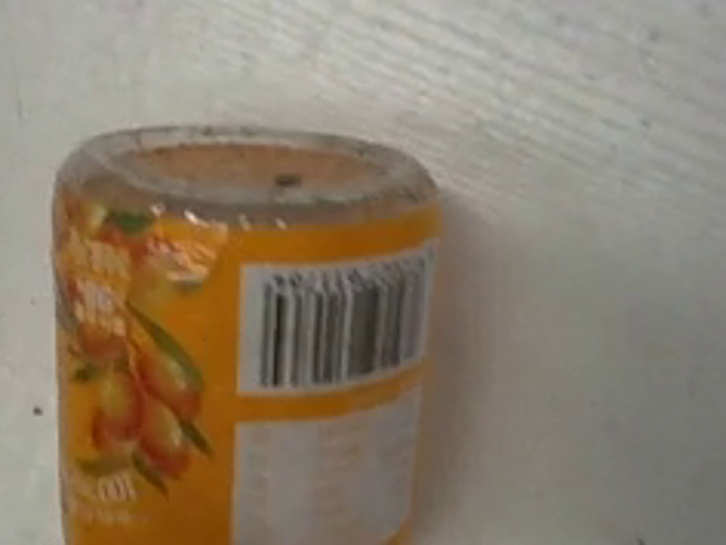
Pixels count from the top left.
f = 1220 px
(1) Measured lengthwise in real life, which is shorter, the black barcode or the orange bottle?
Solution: The black barcode
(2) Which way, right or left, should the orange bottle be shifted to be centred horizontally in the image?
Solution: Right
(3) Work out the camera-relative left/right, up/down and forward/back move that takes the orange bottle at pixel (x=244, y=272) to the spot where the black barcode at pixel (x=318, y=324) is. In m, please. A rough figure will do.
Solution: Right by 0.01 m, down by 0.01 m, forward by 0.00 m
